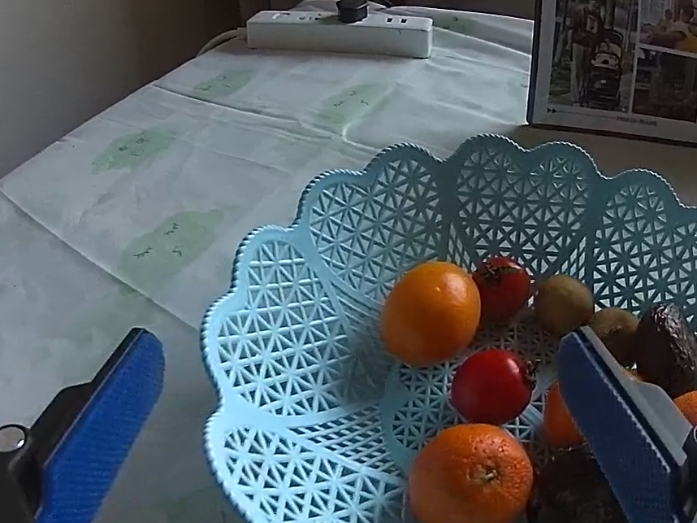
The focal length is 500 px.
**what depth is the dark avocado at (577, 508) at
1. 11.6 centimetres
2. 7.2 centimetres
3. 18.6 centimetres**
1. 11.6 centimetres

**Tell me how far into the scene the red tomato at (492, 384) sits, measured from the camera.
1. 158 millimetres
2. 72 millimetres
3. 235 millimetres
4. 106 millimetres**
1. 158 millimetres

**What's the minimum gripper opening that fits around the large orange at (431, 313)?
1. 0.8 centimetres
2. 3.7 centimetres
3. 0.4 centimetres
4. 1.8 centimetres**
2. 3.7 centimetres

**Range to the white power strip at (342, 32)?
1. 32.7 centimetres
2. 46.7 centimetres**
2. 46.7 centimetres

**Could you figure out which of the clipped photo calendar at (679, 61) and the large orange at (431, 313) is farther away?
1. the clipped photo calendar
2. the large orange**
1. the clipped photo calendar

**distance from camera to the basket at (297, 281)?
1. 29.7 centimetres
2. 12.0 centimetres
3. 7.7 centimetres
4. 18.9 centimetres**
4. 18.9 centimetres

